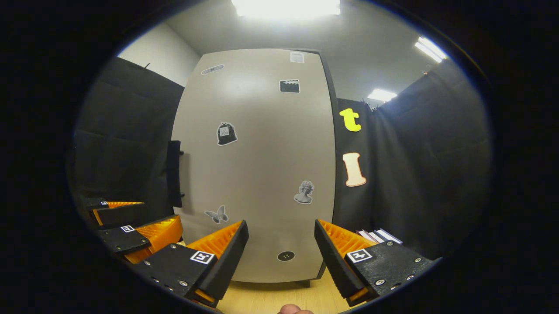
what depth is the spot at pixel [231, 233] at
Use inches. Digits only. 4.6
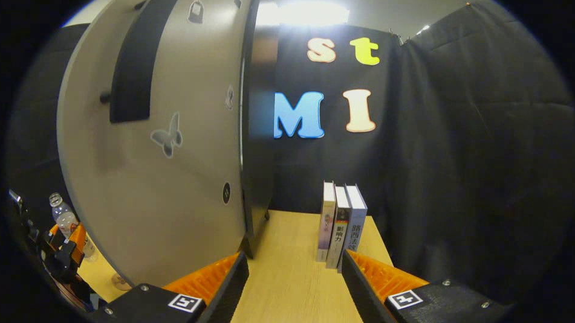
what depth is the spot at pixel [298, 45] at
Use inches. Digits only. 41.5
